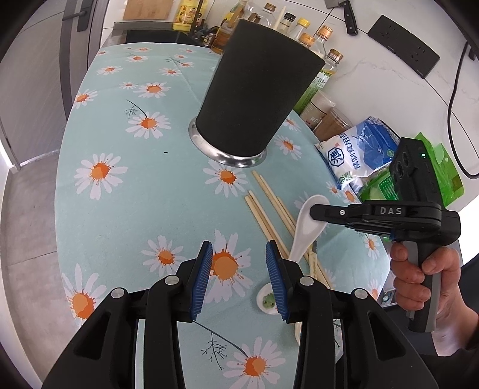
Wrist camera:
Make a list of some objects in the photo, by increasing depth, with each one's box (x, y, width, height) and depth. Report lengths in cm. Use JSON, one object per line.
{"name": "black cylindrical container", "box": [196, 20, 129, 137], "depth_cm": 14.0}
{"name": "wooden chopstick", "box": [248, 190, 41, 69], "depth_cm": 19.7}
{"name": "wooden chopstick", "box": [244, 195, 29, 46], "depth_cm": 21.0}
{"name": "glass bottle", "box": [293, 49, 50, 65], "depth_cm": 28.6}
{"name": "blue white salt bag", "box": [316, 117, 83, 76], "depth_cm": 31.7}
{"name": "spice jar", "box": [313, 107, 40, 35], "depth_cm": 33.4}

